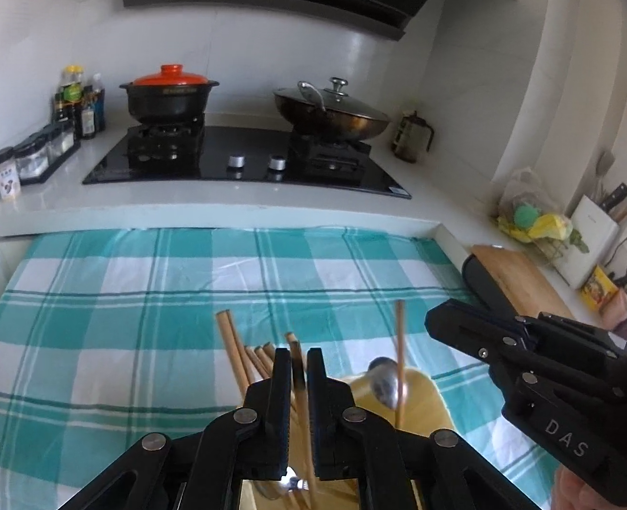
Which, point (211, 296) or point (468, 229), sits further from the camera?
point (468, 229)

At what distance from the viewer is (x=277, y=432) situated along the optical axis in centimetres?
7.0

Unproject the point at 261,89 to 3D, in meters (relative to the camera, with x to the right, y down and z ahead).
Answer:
(-0.166, -0.557, 0.875)

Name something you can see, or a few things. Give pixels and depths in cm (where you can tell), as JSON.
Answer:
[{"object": "red-lidded pot", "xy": [170, 93], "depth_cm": 52.4}, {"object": "metal spoon", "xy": [384, 383], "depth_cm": 20.7}, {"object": "wok", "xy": [331, 110], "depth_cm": 59.4}, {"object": "gas hob", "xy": [245, 155]}, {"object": "yellow utensil holder", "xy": [422, 398], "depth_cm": 21.1}]

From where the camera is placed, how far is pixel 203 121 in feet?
2.331

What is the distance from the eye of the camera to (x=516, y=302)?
0.441 m

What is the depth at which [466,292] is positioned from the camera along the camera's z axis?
0.546m

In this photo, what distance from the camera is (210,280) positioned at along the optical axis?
41.4 cm

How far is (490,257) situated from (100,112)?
1.140m

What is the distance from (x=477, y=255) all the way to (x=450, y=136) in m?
0.529

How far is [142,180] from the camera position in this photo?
19.59 inches

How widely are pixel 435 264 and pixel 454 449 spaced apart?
0.587 meters

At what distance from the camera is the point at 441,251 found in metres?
0.640

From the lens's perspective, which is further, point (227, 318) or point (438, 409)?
point (438, 409)

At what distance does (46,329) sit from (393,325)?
0.504 m

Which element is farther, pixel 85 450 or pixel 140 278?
pixel 140 278

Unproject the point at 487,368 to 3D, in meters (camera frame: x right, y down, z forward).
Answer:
(0.284, 0.175, 0.393)

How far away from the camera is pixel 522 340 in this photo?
0.109m
